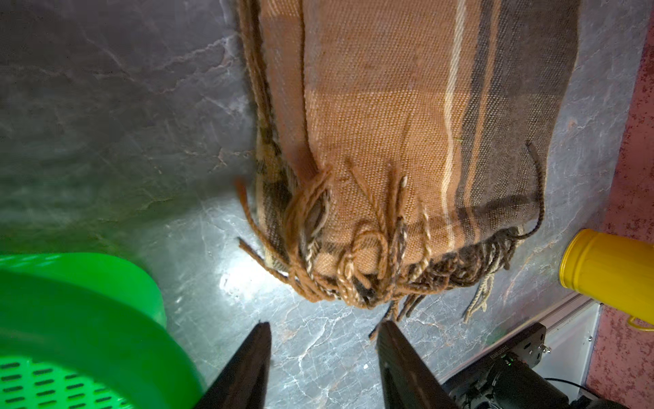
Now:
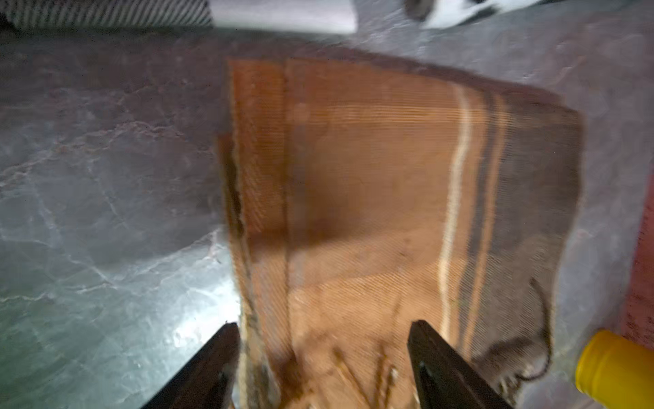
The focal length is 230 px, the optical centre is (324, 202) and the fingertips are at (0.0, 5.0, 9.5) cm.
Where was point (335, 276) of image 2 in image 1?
[347, 85]
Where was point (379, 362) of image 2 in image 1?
[390, 174]
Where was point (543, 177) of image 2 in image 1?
[543, 25]
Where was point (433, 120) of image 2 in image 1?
out of view
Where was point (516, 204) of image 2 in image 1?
[517, 45]
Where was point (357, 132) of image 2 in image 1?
out of view
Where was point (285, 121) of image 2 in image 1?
out of view
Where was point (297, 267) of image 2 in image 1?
[311, 63]
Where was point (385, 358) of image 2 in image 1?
[396, 170]
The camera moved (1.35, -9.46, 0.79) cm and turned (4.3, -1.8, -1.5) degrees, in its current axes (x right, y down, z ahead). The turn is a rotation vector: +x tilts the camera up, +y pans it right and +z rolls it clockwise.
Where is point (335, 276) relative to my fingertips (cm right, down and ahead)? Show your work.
Match in image 1: (347, 85)
Lens distortion: small
Without the rotation = (347, 85) rotated by (-4.3, 1.8, 1.5) degrees = (356, 106)
Shift in y = 106 − 276 = -170 px
Pixels from centre = 106 − 202 = -96 px
Depth = (focal length × move down − pixels from centre × move ahead) / shift = (230 × (-9.46) − (-96) × 0.79) / (-170) = (-2175.8 − (-75.84)) / (-170) = -2099.96 / (-170) = 12.4 cm
Right of the camera ≈ 0.6 cm
Down from the camera ≈ 3.7 cm
Offset = (right, down, depth) − fingertips = (0.6, 3.7, 12.4) − (0.0, 5.0, 9.5) = (0.6, -1.3, 2.9) cm
Is that point where the fingertips would close? no
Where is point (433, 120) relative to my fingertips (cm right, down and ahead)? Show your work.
Match in image 1: out of view, so can't triangulate
Depth by eye ≈ 13.1 cm
Right of the camera ≈ 6.2 cm
Down from the camera ≈ -4.4 cm
Offset = (right, down, depth) − fingertips = (6.2, -4.4, 13.1) − (0.0, 5.0, 9.5) = (6.2, -9.4, 3.6) cm
Is that point where the fingertips would close? no
